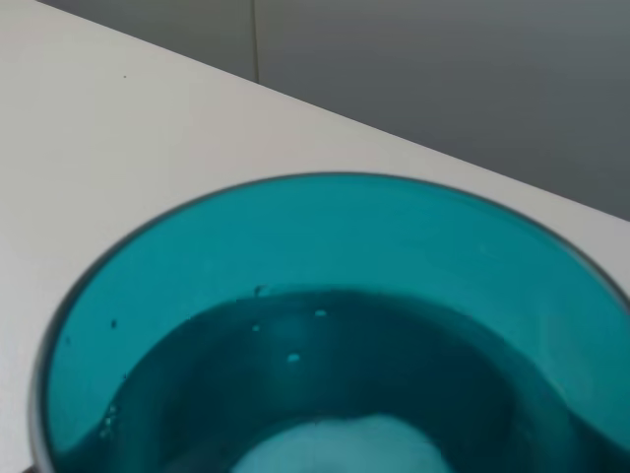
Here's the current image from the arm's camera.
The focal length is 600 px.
**Question:** i need the depth for the spot at (456, 54)
**Answer:** 40.6 cm.

**Question:** i need the depth for the spot at (319, 162)
**Answer:** 30.9 cm.

**Question:** i need the depth for the spot at (581, 220)
**Answer:** 26.9 cm.

**Question:** i need the depth for the spot at (91, 191)
**Answer:** 28.0 cm.

